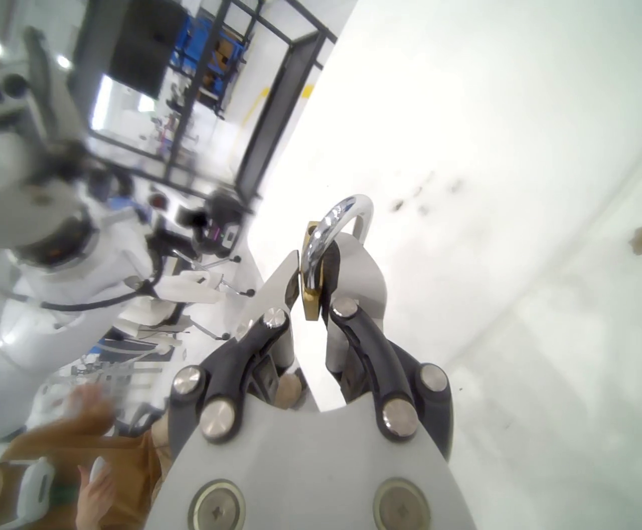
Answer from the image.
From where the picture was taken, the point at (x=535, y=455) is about 109 mm away.
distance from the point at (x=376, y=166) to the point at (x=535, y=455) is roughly 235 mm
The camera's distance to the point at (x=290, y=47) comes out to 1020 mm.
